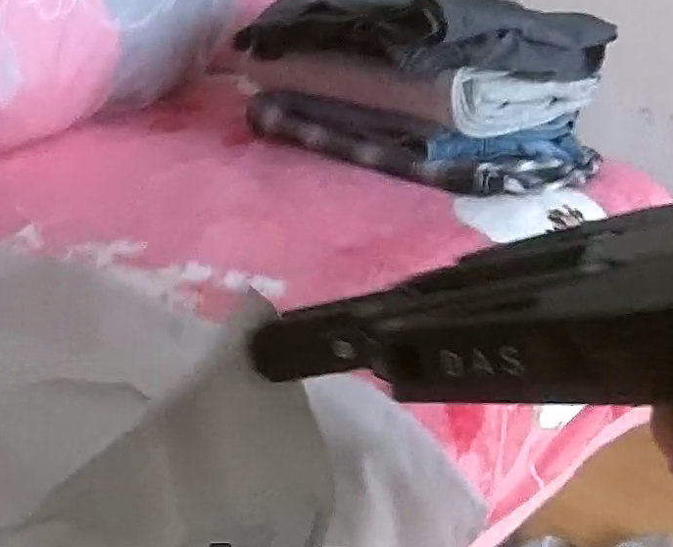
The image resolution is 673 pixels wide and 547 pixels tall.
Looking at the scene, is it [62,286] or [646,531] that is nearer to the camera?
[62,286]

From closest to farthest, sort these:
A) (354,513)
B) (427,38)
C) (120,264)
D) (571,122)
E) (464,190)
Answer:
(354,513) → (120,264) → (427,38) → (464,190) → (571,122)

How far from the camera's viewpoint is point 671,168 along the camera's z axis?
4.416 ft

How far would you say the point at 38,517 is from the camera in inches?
7.60

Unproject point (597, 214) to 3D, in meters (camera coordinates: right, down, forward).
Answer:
(0.214, -0.054, 0.582)

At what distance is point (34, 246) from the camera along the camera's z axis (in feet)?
1.25

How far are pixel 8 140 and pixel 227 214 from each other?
21.2cm

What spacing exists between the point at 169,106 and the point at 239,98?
0.08 metres

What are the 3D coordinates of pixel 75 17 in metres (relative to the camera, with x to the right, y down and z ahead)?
(-0.195, -0.206, 0.524)

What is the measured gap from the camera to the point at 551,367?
131 millimetres

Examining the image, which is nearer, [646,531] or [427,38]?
[427,38]

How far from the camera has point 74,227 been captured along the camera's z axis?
1.356ft

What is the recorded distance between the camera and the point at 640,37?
129.8 cm

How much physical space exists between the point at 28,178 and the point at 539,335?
1.487ft

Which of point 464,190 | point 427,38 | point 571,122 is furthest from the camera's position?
point 571,122

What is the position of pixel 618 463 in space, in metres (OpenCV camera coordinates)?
(0.447, 0.281, 1.066)

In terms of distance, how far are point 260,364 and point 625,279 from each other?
0.321ft

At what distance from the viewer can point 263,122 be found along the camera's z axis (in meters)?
0.65

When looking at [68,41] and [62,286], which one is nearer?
[62,286]

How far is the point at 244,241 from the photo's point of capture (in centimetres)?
41.4

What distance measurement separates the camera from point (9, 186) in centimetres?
48.0

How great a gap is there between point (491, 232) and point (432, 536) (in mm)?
250

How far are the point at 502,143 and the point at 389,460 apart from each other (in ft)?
1.21
